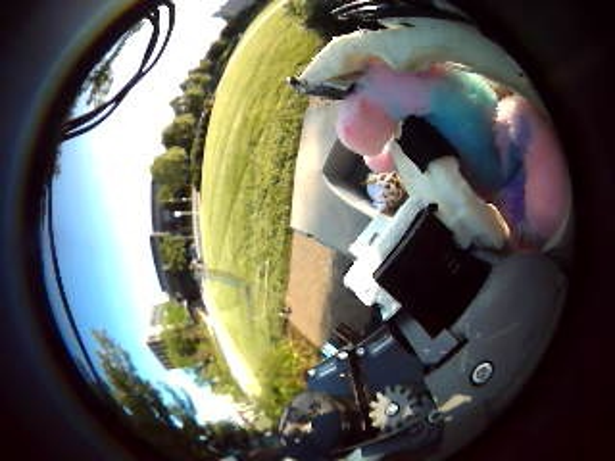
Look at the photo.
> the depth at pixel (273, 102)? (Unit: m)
1.68
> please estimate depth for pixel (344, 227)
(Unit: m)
0.52
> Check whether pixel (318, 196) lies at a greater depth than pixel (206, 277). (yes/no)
No.
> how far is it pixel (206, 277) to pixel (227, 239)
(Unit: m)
2.32
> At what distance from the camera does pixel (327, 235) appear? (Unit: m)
0.58
